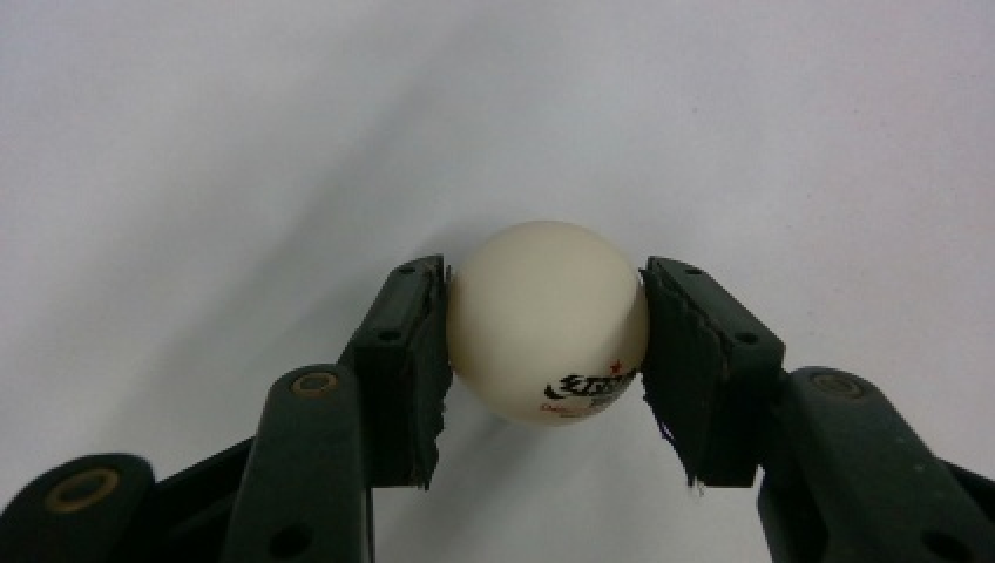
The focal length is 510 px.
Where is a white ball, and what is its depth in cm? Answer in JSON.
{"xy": [545, 320], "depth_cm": 7.6}
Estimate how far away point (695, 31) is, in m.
0.139
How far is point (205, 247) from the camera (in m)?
0.135
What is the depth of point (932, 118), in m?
0.139
